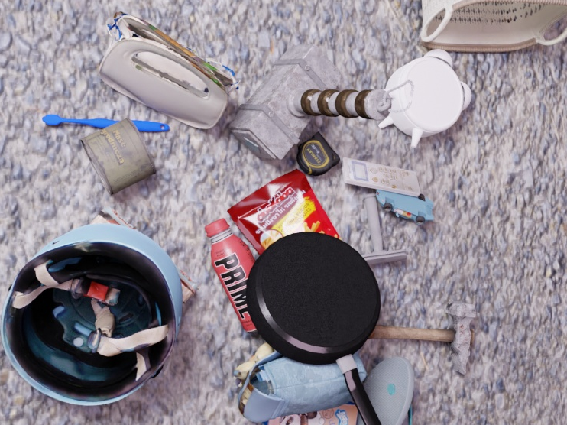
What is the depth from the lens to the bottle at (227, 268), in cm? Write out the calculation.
Edges: (205, 227), (256, 330)
Real size parallel to the image plane ≈ 17.7 cm
Size in the image = √((256 − 205)² + (330 − 227)²) = 115 px
Focal length ≈ 700 px
Distance = focal length × real size / size in the image = 700 × 17.7 / 115 = 107.7 cm
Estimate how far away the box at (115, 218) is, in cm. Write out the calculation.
Edges: (98, 213), (194, 295)
Real size parallel to the image plane ≈ 18.7 cm
Size in the image = √((194 − 98)² + (295 − 213)²) = 126 px
Distance = focal length × real size / size in the image = 700 × 18.7 / 126 = 103.9 cm
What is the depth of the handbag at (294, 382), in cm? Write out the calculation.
Edges: (237, 396), (344, 375)
Real size parallel to the image plane ≈ 16.5 cm
Size in the image = √((344 − 237)² + (396 − 375)²) = 109 px
Distance = focal length × real size / size in the image = 700 × 16.5 / 109 = 106.0 cm
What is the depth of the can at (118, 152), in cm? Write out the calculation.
Edges: (105, 128), (133, 184)
Real size parallel to the image plane ≈ 9.1 cm
Size in the image = √((133 − 105)² + (184 − 128)²) = 63 px
Distance = focal length × real size / size in the image = 700 × 9.1 / 63 = 101.1 cm
